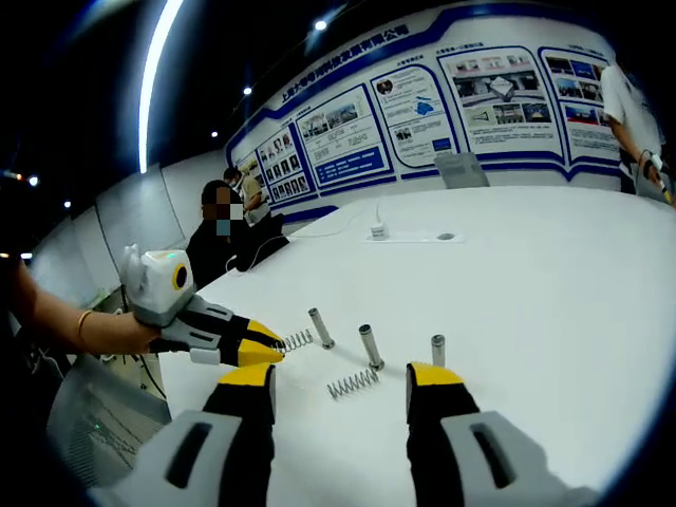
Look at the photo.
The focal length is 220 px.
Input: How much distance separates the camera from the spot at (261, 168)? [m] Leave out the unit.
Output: 3.542
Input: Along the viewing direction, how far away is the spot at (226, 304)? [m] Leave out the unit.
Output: 0.492
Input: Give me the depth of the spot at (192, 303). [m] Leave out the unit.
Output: 0.216
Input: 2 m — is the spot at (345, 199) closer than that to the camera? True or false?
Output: false
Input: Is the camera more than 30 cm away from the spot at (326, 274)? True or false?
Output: true
